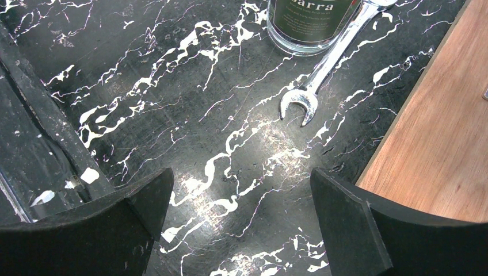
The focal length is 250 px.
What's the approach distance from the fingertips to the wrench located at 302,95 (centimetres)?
15 centimetres

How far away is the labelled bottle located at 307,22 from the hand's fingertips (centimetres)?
17 centimetres

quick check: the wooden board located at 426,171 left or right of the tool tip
right

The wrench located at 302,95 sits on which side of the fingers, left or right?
right

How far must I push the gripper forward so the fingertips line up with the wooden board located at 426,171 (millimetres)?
66 millimetres

